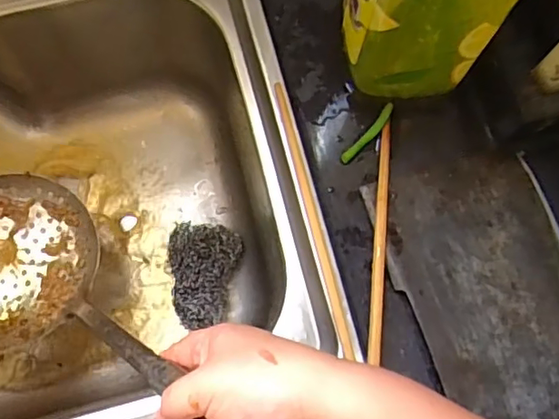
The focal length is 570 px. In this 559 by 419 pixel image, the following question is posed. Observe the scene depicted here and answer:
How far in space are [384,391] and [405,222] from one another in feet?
0.496

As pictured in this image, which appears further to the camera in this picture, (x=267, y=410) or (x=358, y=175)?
(x=358, y=175)

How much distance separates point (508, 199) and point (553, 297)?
0.230 feet

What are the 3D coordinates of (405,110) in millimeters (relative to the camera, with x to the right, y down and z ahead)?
(90, -71, 413)

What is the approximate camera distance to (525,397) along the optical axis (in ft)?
1.183

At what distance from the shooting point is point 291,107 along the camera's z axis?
41.0 cm

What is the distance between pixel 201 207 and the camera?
574 mm

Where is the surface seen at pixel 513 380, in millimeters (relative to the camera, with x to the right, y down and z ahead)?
(145, 106, 363)

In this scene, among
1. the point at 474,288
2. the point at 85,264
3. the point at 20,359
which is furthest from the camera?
the point at 20,359

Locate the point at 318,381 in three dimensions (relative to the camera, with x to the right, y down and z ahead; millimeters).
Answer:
(18, 81, 269)

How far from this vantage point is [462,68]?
0.374m

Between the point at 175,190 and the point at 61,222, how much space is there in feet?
0.414

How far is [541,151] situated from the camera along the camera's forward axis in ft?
1.349

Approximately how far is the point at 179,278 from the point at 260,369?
26.9 cm

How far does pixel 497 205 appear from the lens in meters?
0.402

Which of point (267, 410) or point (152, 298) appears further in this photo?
point (152, 298)

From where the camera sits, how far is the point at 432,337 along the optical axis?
37.0 cm

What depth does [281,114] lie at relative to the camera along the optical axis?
40.9cm

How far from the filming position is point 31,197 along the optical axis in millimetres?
499

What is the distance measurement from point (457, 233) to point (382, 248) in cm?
5.5

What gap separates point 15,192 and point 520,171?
41.3cm

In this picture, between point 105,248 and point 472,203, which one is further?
point 105,248

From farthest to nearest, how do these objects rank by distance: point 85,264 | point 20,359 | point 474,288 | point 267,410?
point 20,359 → point 85,264 → point 474,288 → point 267,410
